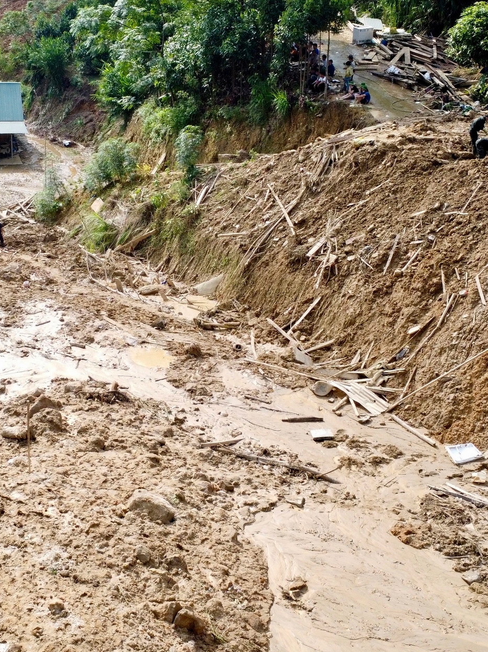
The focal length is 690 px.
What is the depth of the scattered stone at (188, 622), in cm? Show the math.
Endpoints: (174, 616), (208, 627)
Actual size ≈ 37.0 cm
Size in the image = √((208 − 174)² + (627 − 616)²) = 36 px
Depth = focal length × actual size / size in the image = 690 × 37.0 / 36 = 709.2 cm
